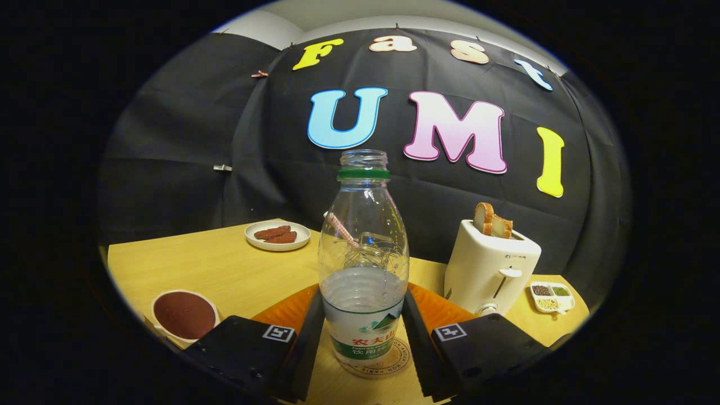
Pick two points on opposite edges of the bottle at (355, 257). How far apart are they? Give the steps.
Physical size ≈ 5.6 cm
Edges: (318, 257), (408, 257)
Apparent size = 408 - 318 = 90 px
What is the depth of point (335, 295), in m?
0.101
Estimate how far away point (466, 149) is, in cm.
47.1
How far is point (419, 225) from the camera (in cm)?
54.8
